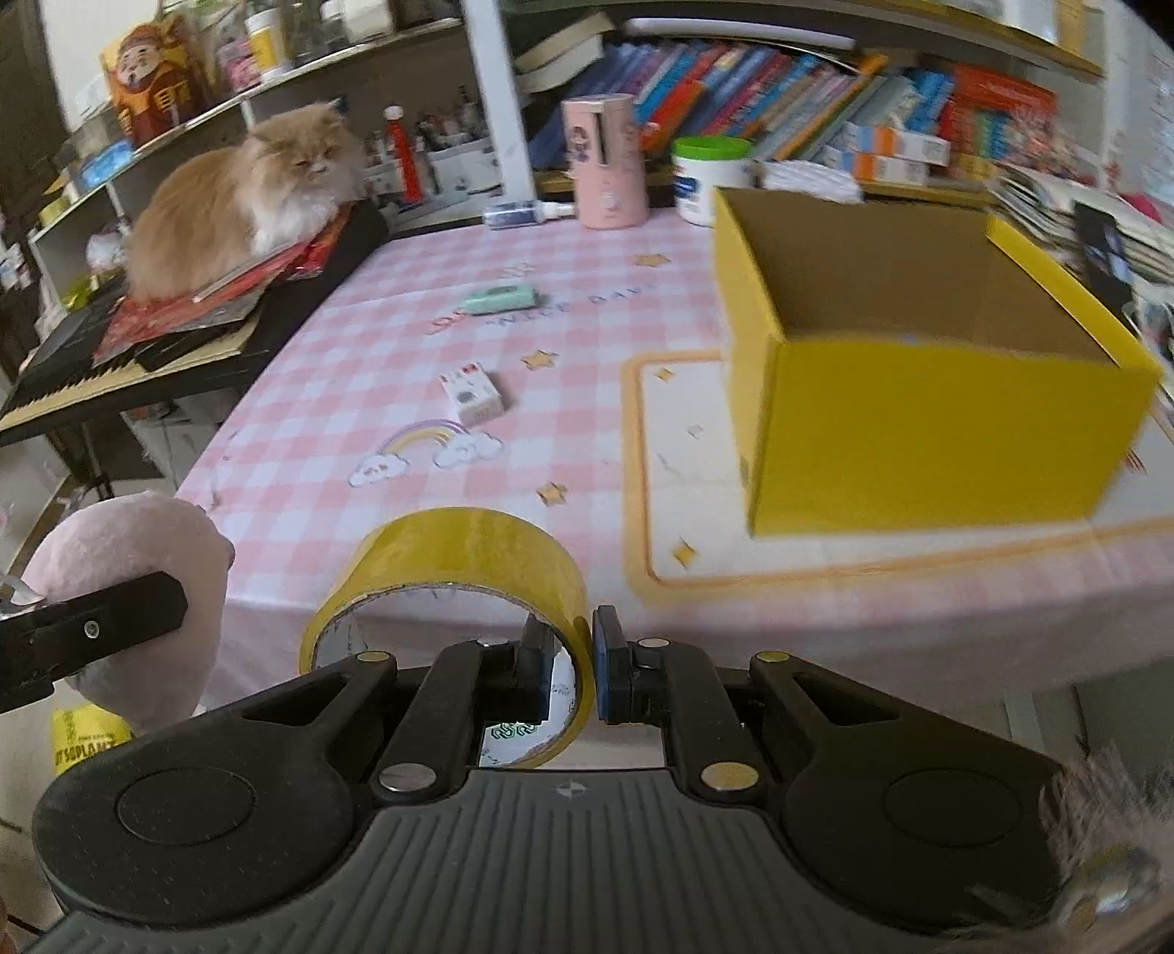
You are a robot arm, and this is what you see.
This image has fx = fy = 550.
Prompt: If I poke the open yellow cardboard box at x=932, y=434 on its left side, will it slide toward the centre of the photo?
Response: no

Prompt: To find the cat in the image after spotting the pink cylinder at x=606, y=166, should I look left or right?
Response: left

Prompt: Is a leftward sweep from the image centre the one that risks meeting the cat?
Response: yes

